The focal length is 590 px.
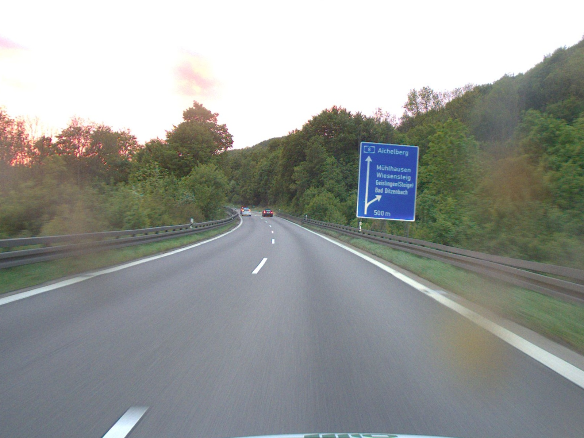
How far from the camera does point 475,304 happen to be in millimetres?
10815

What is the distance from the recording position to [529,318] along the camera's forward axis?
28.7 ft

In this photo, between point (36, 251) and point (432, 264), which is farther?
point (432, 264)

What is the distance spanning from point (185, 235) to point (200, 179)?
37.6m

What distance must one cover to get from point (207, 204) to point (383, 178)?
95.9ft

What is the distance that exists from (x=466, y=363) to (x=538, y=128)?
55793mm

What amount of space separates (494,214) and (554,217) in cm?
562

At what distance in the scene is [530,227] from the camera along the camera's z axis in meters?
29.7

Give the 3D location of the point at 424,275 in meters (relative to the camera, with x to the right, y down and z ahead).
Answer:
(3.67, 1.49, 16.21)

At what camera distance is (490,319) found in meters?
9.14

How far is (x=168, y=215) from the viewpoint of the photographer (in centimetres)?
4420

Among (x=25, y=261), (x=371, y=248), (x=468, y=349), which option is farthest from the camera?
(x=371, y=248)

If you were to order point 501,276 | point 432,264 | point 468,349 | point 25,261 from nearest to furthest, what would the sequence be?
point 468,349
point 501,276
point 25,261
point 432,264

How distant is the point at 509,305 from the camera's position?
9.67 m

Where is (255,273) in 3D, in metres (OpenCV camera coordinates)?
(-1.01, 1.44, 16.52)

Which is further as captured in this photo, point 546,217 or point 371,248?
point 546,217

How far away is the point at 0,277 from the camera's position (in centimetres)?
1233

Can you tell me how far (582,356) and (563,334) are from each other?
103cm

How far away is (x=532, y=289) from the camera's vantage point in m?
10.6

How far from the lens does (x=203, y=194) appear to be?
59457mm

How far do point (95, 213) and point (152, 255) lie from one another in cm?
2230

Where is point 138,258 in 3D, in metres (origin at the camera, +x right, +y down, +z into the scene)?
(-5.41, 1.33, 21.05)
